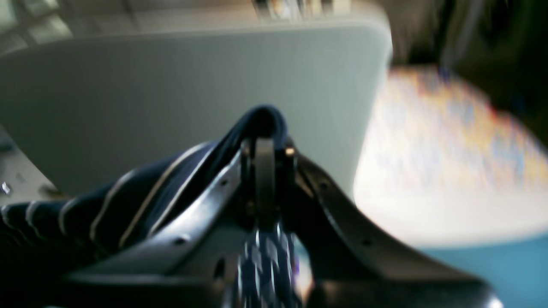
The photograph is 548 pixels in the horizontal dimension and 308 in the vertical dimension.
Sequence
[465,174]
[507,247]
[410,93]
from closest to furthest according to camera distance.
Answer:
[507,247] → [465,174] → [410,93]

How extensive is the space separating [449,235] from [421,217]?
0.210 feet

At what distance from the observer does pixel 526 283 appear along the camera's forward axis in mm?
439

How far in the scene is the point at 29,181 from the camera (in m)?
0.686

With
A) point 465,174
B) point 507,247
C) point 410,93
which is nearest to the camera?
point 507,247

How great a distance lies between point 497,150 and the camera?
69.5 cm

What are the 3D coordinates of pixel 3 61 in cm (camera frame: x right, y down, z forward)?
(-36.7, -12.6, 30.8)

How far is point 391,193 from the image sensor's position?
1.989 feet

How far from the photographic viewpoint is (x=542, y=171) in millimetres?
628

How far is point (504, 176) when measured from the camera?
624 millimetres

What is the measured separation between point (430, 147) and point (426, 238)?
329 millimetres

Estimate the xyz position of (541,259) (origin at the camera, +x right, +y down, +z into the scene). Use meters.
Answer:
(0.544, 0.215, 0.466)

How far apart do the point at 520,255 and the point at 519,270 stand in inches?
1.47

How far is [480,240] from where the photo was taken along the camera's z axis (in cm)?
50.4

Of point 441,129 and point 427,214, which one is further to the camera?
point 441,129

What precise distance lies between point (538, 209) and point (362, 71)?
0.594 meters

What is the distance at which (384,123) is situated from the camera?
0.822 meters

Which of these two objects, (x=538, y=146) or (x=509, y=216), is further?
(x=538, y=146)

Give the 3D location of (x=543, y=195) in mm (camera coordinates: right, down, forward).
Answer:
(671, 102, 572)

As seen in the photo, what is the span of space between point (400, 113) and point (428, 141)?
0.160 meters

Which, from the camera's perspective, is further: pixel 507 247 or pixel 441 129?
pixel 441 129

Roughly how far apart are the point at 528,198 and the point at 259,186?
2.609 feet

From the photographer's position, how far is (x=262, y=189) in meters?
0.096
